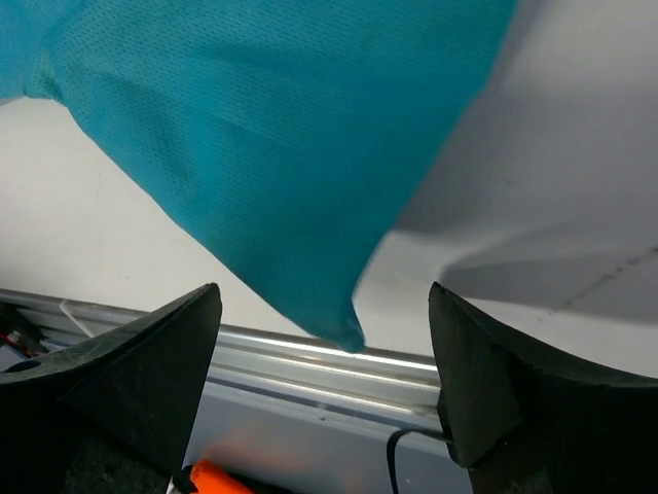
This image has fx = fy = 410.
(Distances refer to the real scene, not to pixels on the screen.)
- So how far is the spot at x=313, y=377 from the spot at x=486, y=367? Use a full sentence.
- The segment joining the spot at x=313, y=377 and the spot at x=486, y=367 has a length of 16.7 cm.
- How much farther than the spot at x=486, y=367 is the spot at x=190, y=184 from the camera? Use a full sentence.
- With the spot at x=486, y=367 set to zero depth, the spot at x=190, y=184 sits at 2.6 cm.
- Find the depth of the spot at x=27, y=173. Use a full sentence.
- The spot at x=27, y=173 lies at roughly 21.3 cm from the camera.
- please estimate depth for the spot at x=442, y=99
Use a full sentence.
- From where the picture was taken, the spot at x=442, y=99 is about 9.6 cm away.
